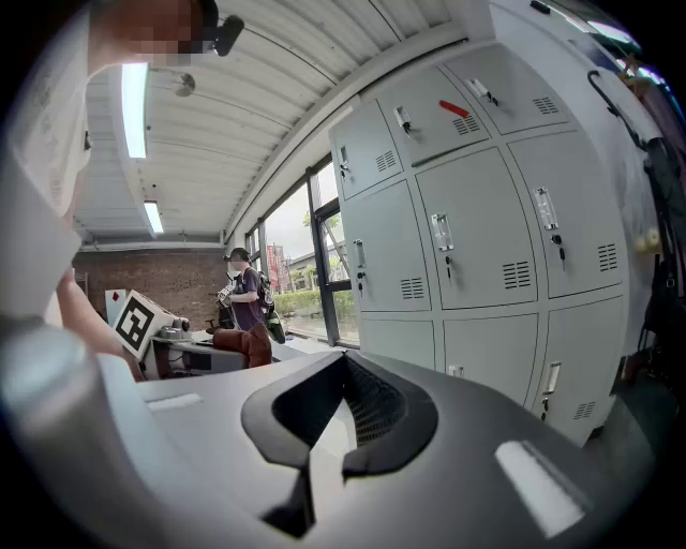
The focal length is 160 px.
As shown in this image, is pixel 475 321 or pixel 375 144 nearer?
pixel 475 321

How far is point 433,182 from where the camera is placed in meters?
0.416

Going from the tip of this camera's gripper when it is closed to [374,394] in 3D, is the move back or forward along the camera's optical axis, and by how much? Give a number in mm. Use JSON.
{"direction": "back", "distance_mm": 33}

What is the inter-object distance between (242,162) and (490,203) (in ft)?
8.693

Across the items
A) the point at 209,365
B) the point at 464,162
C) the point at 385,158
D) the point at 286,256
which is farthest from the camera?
the point at 286,256

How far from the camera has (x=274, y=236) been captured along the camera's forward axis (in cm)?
273.2

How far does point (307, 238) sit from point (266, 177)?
1097 millimetres

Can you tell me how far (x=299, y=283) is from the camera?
7.672 feet

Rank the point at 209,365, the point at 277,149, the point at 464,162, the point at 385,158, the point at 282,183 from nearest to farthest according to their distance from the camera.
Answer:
the point at 209,365
the point at 464,162
the point at 385,158
the point at 277,149
the point at 282,183

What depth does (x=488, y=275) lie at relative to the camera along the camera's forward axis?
343 mm

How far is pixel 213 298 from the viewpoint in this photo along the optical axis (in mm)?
3466

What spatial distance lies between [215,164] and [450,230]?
2.721 m

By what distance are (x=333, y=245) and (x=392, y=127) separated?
1.488 meters

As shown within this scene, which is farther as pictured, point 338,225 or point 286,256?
point 286,256

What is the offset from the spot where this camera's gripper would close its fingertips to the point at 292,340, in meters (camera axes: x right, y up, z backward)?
(-0.754, -0.918, -2.035)

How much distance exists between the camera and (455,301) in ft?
1.322

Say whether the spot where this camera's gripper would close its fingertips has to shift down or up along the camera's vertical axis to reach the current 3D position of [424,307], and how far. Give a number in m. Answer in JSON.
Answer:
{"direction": "down", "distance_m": 0.054}

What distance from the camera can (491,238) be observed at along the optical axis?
0.332m

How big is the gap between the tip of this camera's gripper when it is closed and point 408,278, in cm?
43.8

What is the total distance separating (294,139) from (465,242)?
6.481 ft

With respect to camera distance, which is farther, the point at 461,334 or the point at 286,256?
the point at 286,256

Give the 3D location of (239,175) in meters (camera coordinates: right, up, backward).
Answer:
(-1.596, 1.458, -1.972)

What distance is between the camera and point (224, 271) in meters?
3.666

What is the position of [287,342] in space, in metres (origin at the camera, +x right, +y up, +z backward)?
(-0.803, -0.979, -2.079)

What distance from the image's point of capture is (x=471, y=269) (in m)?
0.372

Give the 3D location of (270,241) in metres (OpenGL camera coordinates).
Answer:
(-1.405, 0.569, -2.854)

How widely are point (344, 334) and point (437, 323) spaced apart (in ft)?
4.828
